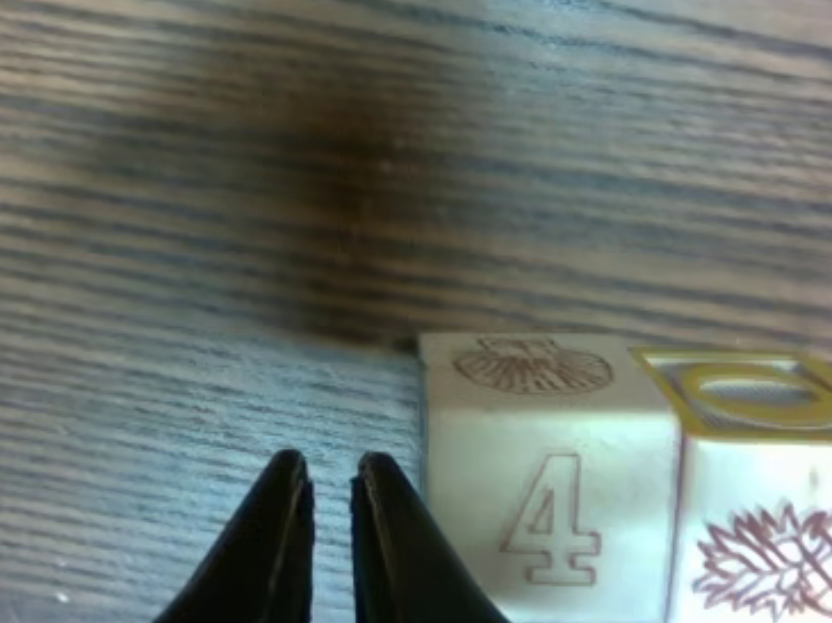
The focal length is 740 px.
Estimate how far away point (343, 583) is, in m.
0.128
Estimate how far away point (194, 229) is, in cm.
11.8
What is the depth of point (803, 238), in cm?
11.1
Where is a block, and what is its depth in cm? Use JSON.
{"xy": [550, 416], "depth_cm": 8.7}
